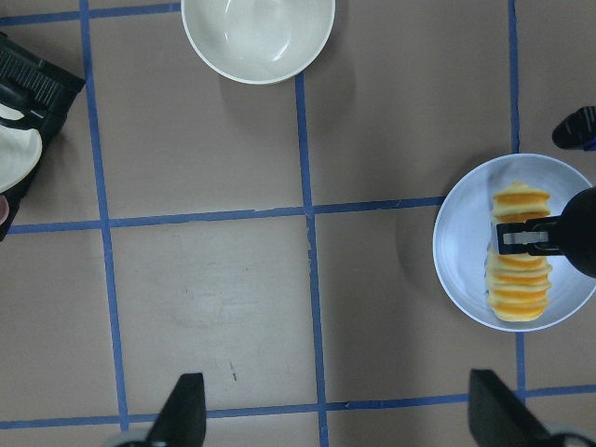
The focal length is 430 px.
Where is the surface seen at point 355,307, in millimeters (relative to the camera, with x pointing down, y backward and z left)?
(99, -516, -65)

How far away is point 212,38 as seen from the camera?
0.469 m

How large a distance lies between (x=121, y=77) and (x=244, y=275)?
0.269m

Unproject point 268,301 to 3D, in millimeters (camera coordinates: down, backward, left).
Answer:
(91, -516, 38)

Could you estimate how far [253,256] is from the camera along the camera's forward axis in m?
0.512

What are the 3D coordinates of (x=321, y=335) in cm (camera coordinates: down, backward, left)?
(13.3, -51.9, -2.6)

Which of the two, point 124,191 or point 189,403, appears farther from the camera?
point 124,191

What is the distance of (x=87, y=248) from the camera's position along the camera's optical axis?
513 millimetres

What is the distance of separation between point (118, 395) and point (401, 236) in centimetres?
39.3

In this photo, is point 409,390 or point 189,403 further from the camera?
point 409,390

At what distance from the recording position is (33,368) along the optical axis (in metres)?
0.524

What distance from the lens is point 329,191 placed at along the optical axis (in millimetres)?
506

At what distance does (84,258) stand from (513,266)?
49.3 centimetres

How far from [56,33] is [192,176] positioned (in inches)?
8.87

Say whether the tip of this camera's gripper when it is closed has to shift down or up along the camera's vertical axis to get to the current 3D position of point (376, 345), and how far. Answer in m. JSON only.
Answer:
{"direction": "down", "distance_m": 0.088}

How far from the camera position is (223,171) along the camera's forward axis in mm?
505

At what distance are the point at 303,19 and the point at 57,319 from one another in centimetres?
45.4

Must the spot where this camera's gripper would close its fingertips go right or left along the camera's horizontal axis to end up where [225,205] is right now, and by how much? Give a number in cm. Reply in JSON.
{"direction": "left", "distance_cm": 10.0}

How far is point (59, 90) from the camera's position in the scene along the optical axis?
48.2 centimetres

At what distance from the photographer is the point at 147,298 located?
1.696 feet

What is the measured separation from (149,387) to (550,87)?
0.591 m

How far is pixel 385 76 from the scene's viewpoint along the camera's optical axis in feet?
1.624

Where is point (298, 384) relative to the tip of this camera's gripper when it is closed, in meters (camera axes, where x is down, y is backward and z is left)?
(0.135, -0.363, 0.015)

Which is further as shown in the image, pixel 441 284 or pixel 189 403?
pixel 441 284

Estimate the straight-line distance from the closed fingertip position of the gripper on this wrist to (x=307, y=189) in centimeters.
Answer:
36.0
